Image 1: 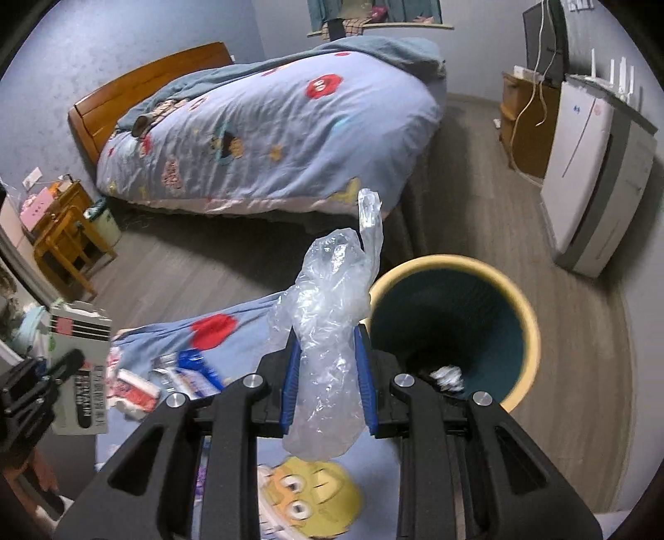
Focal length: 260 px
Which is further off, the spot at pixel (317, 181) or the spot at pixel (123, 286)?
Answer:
the spot at pixel (123, 286)
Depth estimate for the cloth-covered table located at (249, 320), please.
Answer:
38.3 cm
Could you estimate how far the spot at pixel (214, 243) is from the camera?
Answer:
92.5 cm
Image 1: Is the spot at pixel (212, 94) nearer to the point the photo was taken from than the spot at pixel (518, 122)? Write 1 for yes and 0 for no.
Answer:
1
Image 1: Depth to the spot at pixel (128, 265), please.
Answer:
98.8 cm
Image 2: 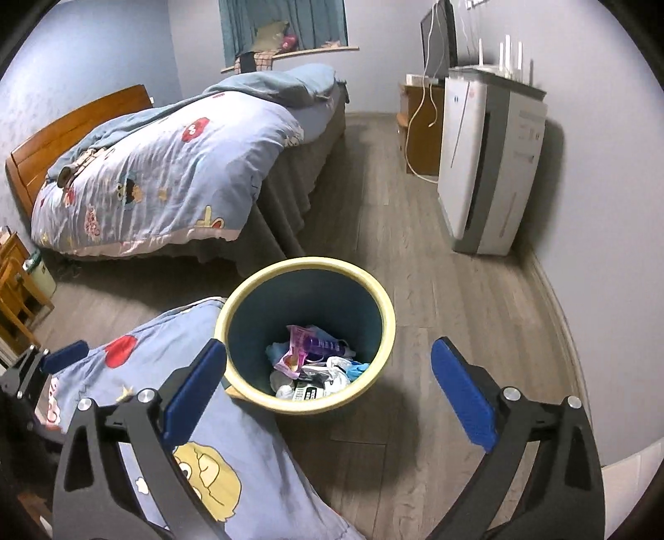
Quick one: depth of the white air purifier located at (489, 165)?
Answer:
56.9 cm
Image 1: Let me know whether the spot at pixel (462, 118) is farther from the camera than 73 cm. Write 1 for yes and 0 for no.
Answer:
1
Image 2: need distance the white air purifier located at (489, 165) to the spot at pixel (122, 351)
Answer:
97.7 cm
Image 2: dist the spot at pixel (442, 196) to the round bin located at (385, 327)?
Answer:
82.0 cm
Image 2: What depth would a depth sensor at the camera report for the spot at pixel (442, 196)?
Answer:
93.9 cm
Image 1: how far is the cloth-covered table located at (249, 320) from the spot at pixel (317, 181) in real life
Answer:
24.7 cm
